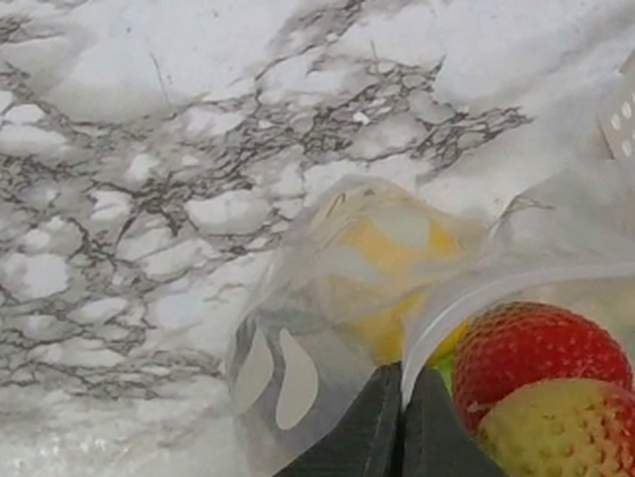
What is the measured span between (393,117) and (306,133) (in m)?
0.05

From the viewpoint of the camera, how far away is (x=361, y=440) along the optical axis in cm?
10.2

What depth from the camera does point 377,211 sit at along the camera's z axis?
0.38 metres

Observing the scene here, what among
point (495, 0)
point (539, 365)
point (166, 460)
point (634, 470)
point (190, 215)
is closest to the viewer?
point (634, 470)

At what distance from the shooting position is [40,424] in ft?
1.22

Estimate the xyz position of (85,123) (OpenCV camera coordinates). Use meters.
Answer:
(-0.112, -0.056, 0.408)

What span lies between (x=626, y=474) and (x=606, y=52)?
36.0cm

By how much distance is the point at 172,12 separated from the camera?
423 mm

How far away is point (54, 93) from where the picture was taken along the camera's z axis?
41.1 cm

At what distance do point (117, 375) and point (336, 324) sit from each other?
10.5 cm

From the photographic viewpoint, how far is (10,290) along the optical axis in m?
0.39

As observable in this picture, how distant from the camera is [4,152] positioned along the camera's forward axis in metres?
0.40

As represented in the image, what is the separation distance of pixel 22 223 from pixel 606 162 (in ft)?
0.97

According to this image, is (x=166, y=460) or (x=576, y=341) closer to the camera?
(x=576, y=341)

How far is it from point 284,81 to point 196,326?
13.4 cm

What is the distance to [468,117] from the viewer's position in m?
0.41

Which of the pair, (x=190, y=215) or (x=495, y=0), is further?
(x=495, y=0)

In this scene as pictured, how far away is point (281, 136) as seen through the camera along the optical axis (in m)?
0.41

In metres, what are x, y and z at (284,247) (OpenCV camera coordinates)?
(-0.015, 0.005, 0.392)

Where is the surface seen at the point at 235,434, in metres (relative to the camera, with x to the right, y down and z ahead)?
(-0.038, 0.093, 0.370)

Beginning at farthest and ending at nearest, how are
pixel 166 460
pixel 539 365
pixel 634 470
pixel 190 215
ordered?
pixel 190 215 > pixel 166 460 > pixel 539 365 > pixel 634 470

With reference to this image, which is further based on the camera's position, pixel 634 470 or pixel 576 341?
pixel 576 341

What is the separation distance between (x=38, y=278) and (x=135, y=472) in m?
0.10
